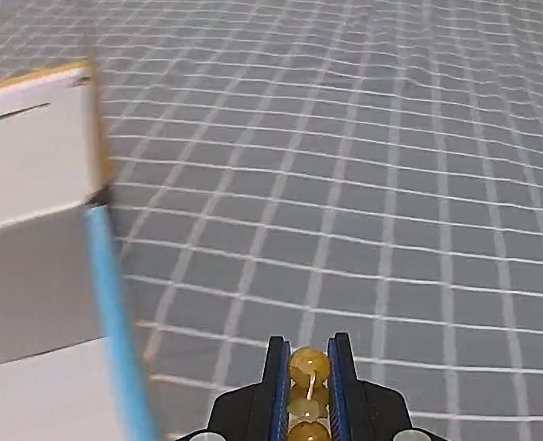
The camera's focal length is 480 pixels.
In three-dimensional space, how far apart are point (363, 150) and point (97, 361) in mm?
approximately 319 millimeters

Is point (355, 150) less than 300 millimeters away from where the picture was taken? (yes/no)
no

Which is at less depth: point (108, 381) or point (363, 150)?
point (108, 381)

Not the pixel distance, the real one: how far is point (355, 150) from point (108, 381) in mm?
approximately 318 millimeters

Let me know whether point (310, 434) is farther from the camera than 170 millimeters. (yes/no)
no

